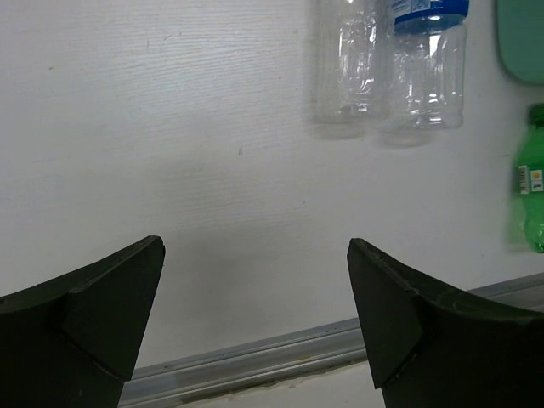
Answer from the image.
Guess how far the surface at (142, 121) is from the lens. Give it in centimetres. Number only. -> 29.7
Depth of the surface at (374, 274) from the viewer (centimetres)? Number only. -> 11.3
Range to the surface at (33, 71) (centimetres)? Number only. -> 27.4
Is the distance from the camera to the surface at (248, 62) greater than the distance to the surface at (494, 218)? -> No.
